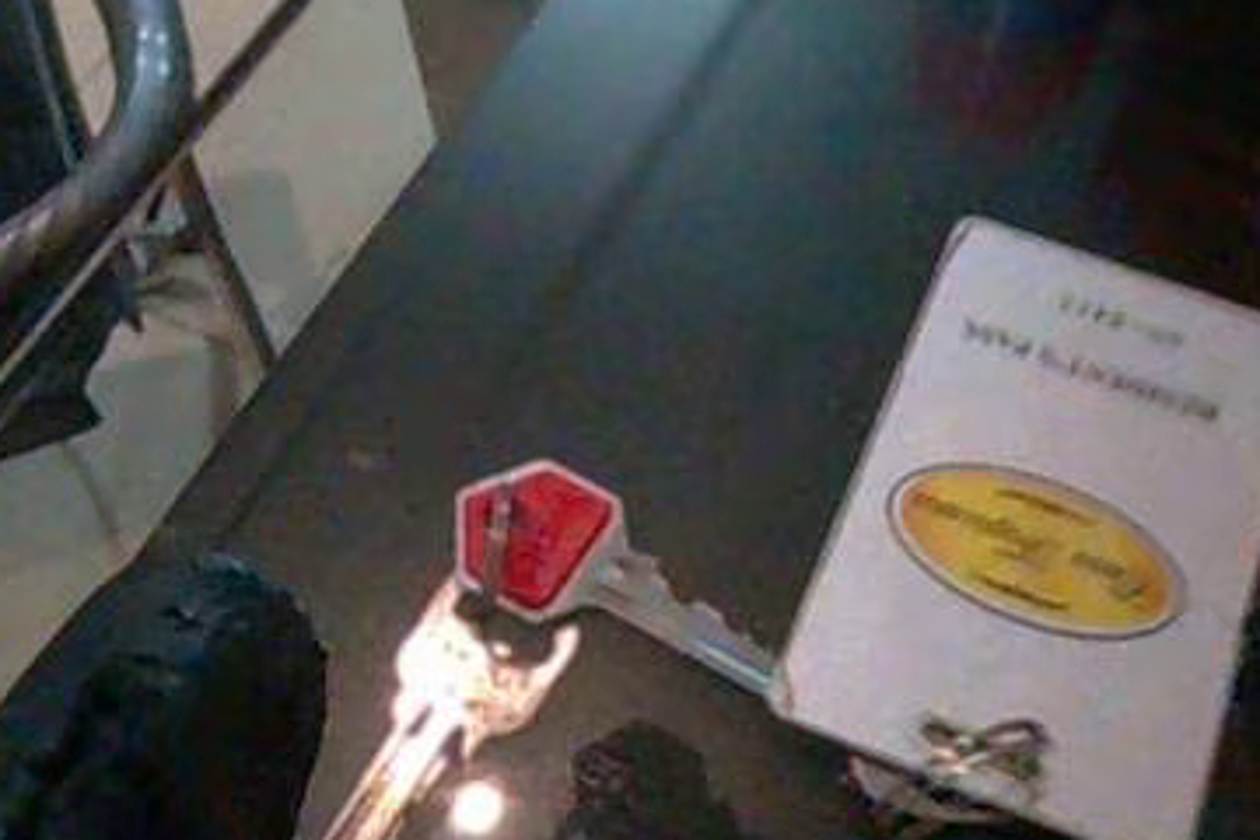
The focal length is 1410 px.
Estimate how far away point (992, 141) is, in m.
0.213
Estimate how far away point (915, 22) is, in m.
0.224
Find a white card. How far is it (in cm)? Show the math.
Location: (1041, 554)
Edge pixels: (858, 467), (1247, 604)
Size in the image = sqrt((1247 - 858)**2 + (604 - 467)**2) = 412 px
Real size ~ 5.1 cm
Distance = focal length * real size / size in the image = 1410 * 5.1 / 412 = 17.5 cm
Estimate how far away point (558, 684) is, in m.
0.177
